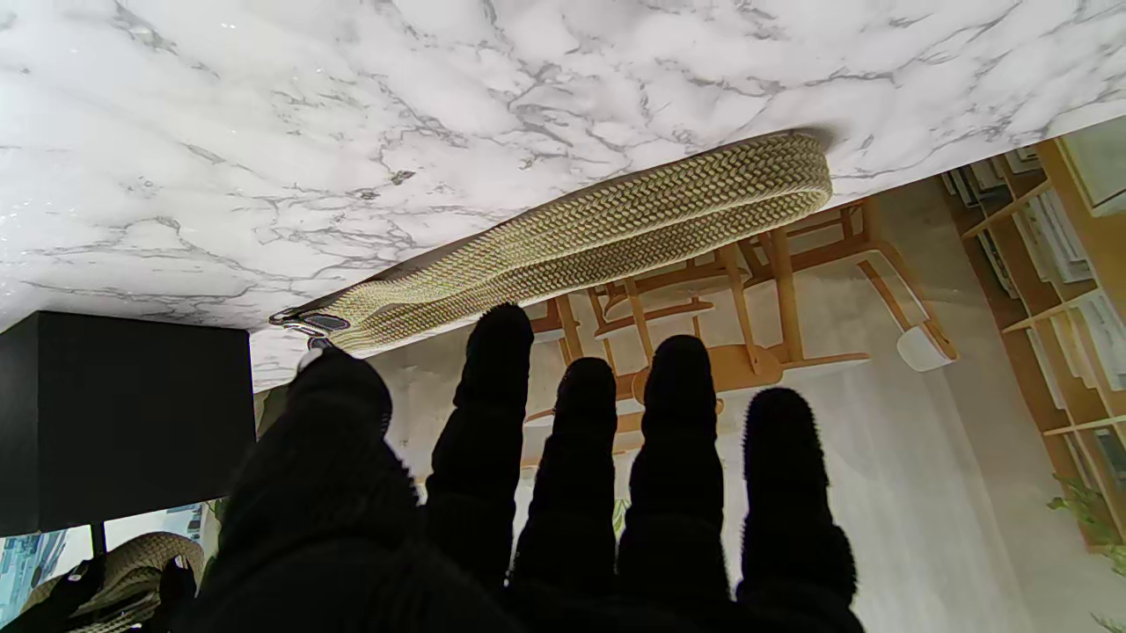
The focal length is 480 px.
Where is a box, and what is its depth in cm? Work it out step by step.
Pixel: (124, 413)
Edges: (127, 319), (127, 515)
Apparent size = 515 − 319 = 196 px
True size ≈ 14.3 cm
Distance = focal length × true size ÷ apparent size = 480 × 14.3 ÷ 196 = 35.0 cm
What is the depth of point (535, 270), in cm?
36.9
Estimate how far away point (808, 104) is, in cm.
23.8
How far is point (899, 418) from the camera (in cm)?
52.2
